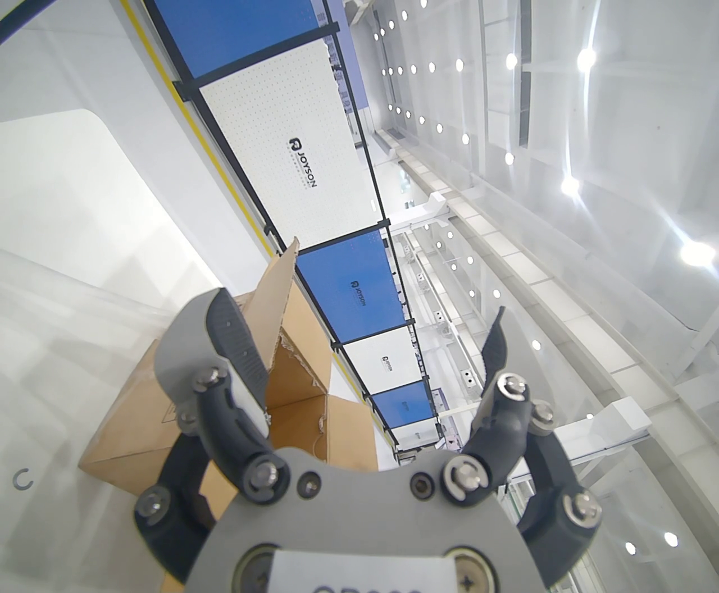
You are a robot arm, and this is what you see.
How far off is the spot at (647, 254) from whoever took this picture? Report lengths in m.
6.08 meters
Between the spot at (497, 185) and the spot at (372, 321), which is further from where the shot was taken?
the spot at (497, 185)
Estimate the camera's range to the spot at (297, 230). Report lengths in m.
2.56 meters
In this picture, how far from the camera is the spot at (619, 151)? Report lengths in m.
5.93 meters
